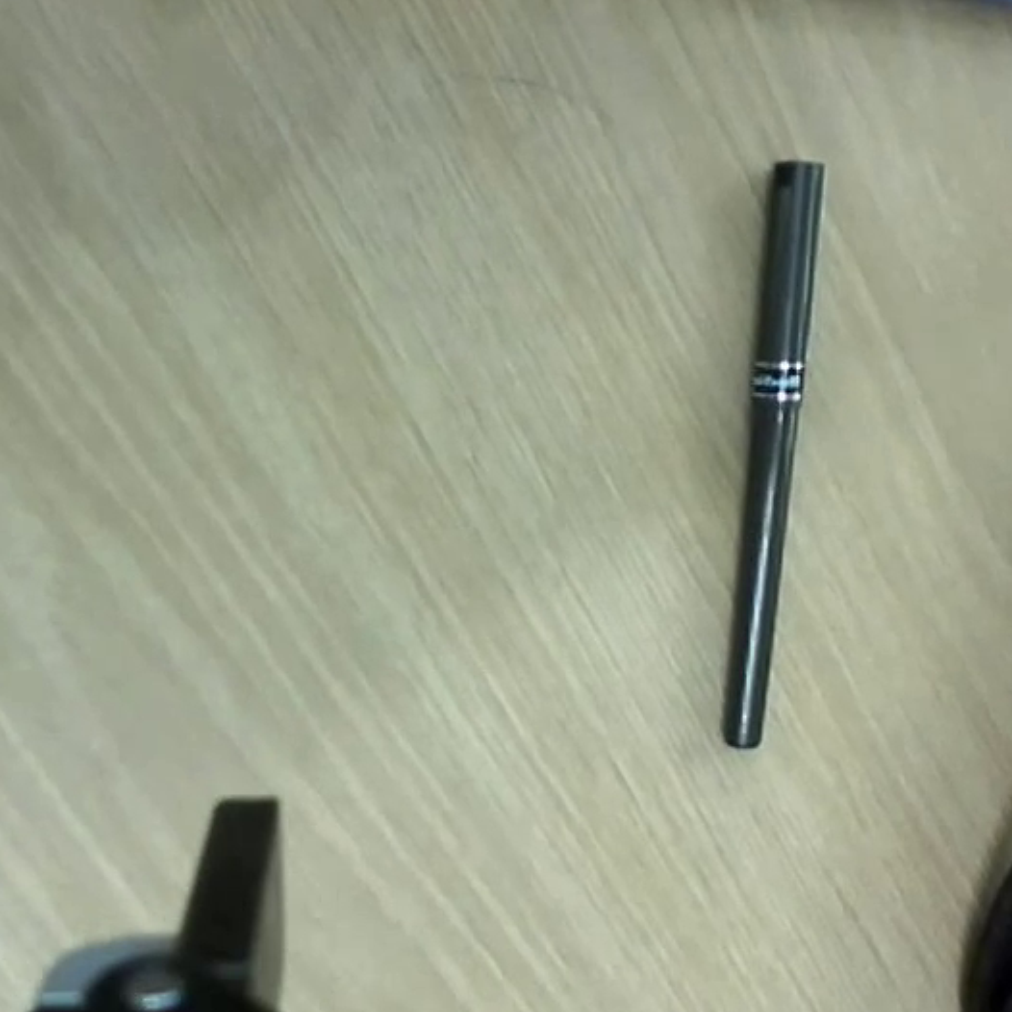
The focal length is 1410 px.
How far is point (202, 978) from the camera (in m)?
0.118
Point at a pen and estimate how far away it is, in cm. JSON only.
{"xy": [795, 193], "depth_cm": 30.3}
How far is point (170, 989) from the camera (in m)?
0.115
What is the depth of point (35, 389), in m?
0.289
